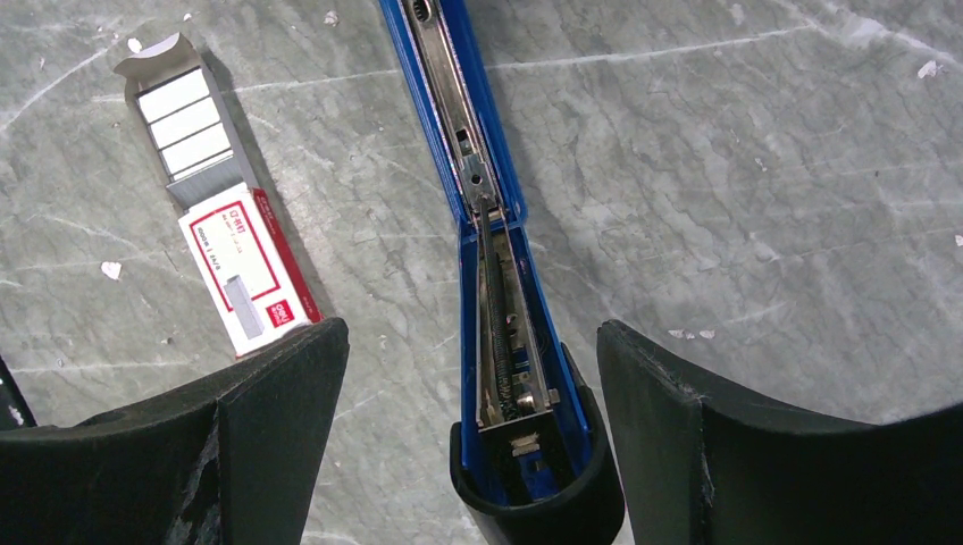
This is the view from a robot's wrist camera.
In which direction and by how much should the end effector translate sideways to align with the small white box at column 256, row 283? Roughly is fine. Left 0.10 m.
